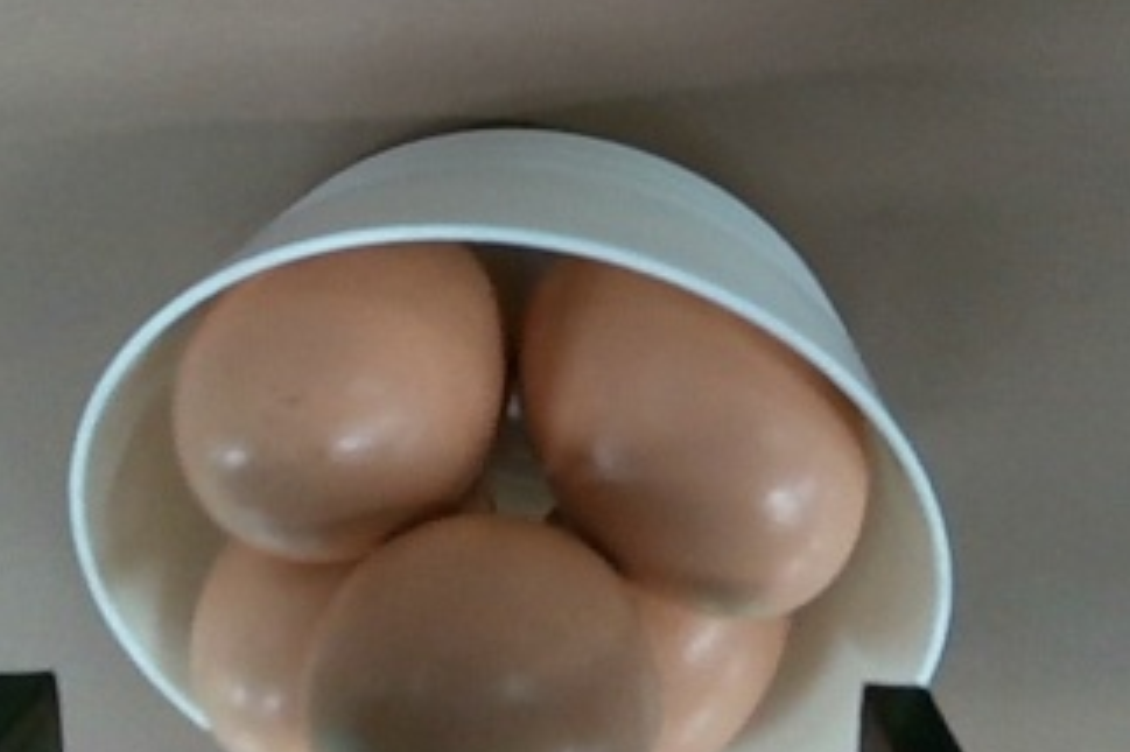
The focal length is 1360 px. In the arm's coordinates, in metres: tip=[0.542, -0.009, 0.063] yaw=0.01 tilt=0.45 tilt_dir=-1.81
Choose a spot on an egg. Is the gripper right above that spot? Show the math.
Egg: pixel (481, 694)
Where the gripper would land: (472, 711)
Gap right in the picture ≈ 0.002 m
Gap up in the picture ≈ 0.010 m
Picture right, in the arm's axes = (cos(yaw), sin(yaw)) = (cos(0.01), sin(0.01)) = (1.000, 0.010)
Picture up, in the arm's axes = (-sin(yaw), cos(yaw)) = (-0.010, 1.000)
Move = gap right × picture right + gap up × picture up = 0.002 × (1.000, 0.010) + 0.010 × (-0.010, 1.000) = (0.002, 0.010) m
Goal = tip + move = (0.542, -0.009) + (0.002, 0.010) = (0.544, 0.001) m
Length of the move = √(0.002² + 0.010²) = 0.010 m
Lined up (within 0.02 m)? 0.010 < 0.02, so yes
